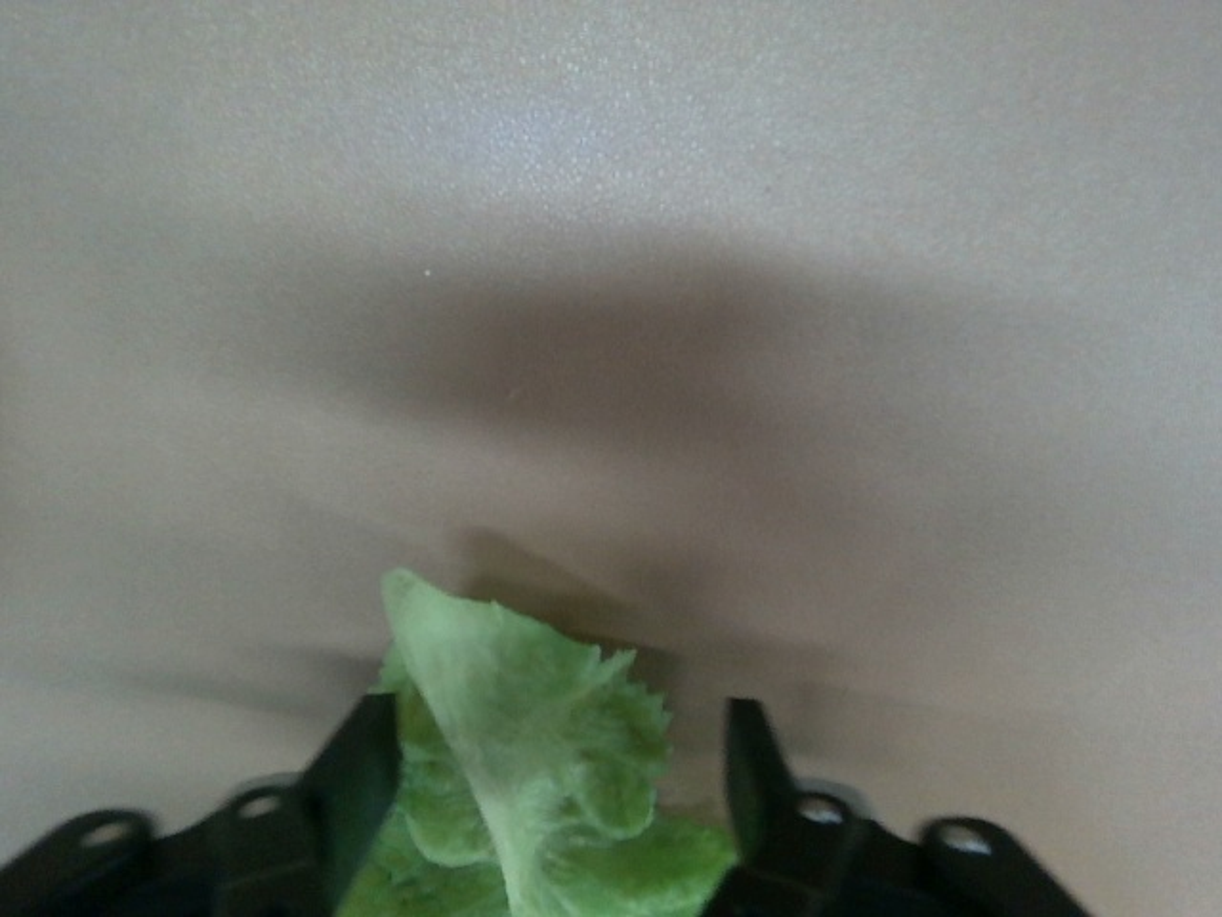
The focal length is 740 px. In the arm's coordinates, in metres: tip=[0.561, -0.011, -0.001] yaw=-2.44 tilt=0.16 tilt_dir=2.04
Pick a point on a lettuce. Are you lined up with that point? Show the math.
Lettuce: at (524, 816)
Where the gripper would land: (567, 730)
Gap right in the picture ≈ -0.007 m
Gap up in the picture ≈ -0.007 m
Picture right, in the arm's axes = (cos(yaw), sin(yaw)) = (cos(-2.44), sin(-2.44)) = (-0.764, -0.645)
Picture up, in the arm's axes = (-sin(yaw), cos(yaw)) = (0.645, -0.764)
Move = gap right · picture right + gap up · picture up = -0.007 · (-0.764, -0.645) + (-0.007) · (0.645, -0.764) = (0.001, 0.010) m
Goal = tip + move = (0.561, -0.011) + (0.001, 0.010) = (0.562, -0.001) m
Distance to move = √(0.001² + 0.010²) = 0.010 m
Lined up (within 0.02 m)? 0.010 < 0.02, so yes
